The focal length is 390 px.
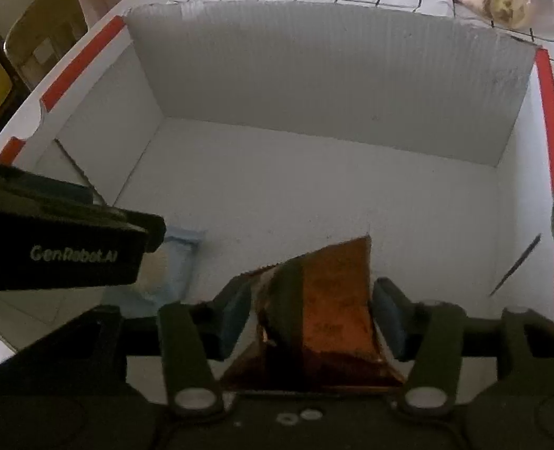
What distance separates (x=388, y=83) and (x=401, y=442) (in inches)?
8.50

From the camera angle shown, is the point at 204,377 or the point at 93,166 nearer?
the point at 204,377

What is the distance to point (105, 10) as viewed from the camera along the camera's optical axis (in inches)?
25.12

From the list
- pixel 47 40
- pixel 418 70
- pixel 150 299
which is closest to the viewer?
pixel 418 70

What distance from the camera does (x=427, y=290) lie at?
216 millimetres

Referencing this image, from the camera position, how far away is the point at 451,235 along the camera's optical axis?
230 millimetres

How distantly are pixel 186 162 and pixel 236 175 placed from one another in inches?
1.79

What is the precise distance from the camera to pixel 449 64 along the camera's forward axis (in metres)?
0.19

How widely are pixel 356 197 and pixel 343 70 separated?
3.30 inches

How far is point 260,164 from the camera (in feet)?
0.92

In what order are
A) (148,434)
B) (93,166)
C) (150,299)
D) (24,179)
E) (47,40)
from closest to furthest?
(148,434)
(24,179)
(150,299)
(93,166)
(47,40)

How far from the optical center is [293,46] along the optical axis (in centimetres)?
22.4

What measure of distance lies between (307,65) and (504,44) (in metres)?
0.12

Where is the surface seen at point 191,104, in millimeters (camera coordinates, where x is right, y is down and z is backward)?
(-70, -95, -298)

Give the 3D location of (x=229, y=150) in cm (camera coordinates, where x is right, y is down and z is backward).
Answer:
(-3.6, -5.6, -29.3)

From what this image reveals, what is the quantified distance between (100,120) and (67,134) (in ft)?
0.11

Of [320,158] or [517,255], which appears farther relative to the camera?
[320,158]

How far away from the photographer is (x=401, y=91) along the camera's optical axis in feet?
0.73

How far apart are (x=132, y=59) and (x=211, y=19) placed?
0.08m

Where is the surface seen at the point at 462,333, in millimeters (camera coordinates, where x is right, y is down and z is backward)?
(40, 25, -77)

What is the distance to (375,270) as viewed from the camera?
229 mm

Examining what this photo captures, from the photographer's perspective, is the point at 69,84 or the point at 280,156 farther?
the point at 280,156

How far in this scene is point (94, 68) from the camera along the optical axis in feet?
0.75
